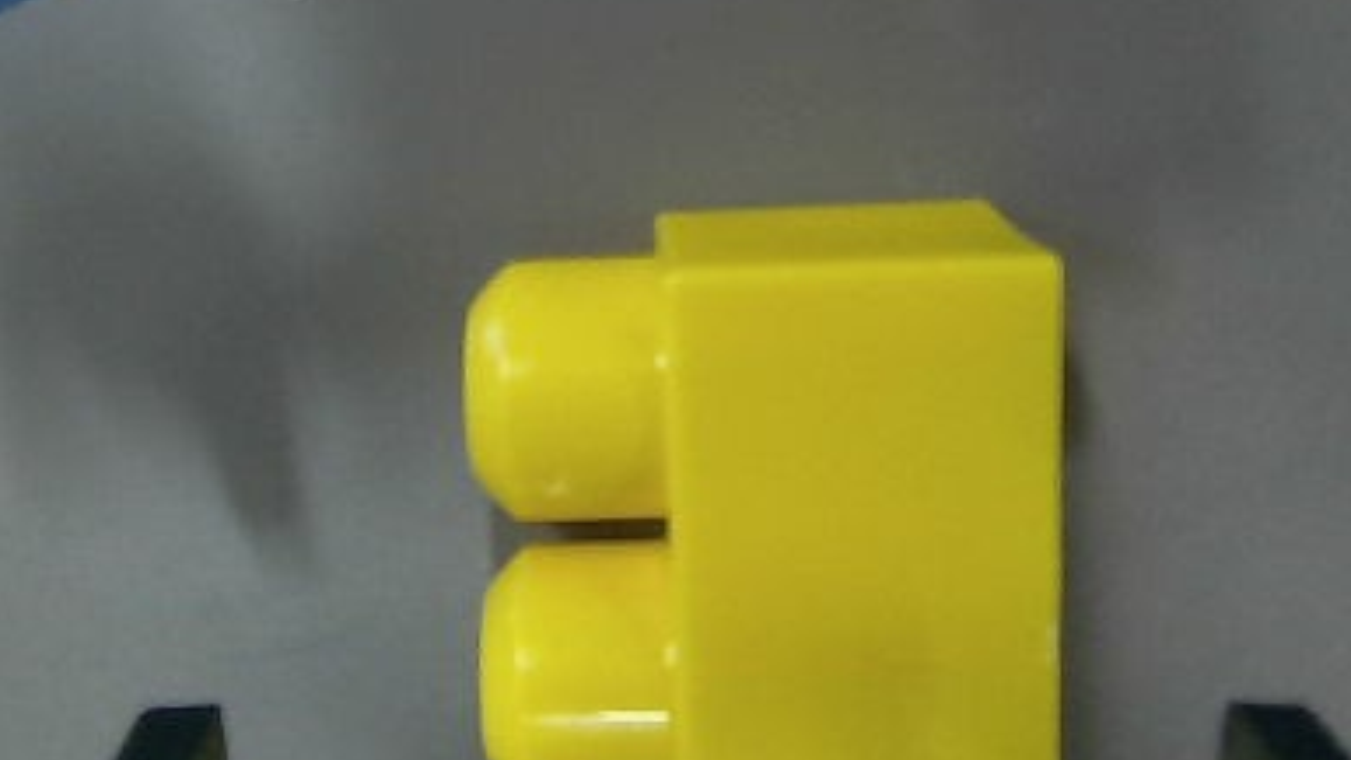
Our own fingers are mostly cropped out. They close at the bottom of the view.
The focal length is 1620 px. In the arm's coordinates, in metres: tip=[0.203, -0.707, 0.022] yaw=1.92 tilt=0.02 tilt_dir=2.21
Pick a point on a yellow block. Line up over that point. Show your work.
Yellow block: at (803, 387)
Going straight down, the gripper lands at: (733, 732)
Gap right in the picture ≈ 0.006 m
Gap up in the picture ≈ 0.035 m
Picture right, in the arm's axes = (cos(yaw), sin(yaw)) = (cos(1.92), sin(1.92)) = (-0.342, 0.940)
Picture up, in the arm's axes = (-sin(yaw), cos(yaw)) = (-0.940, -0.342)
Move = gap right * picture right + gap up * picture up = 0.006 * (-0.342, 0.940) + 0.035 * (-0.940, -0.342) = (-0.035, -0.006) m
Goal = tip + move = (0.203, -0.707) + (-0.035, -0.006) = (0.168, -0.713) m
Length of the move = sqrt((-0.035)^2 + (-0.006)^2) = 0.036 m
Lined up before the move (within 0.02 m)? 0.036 >= 0.02, so no
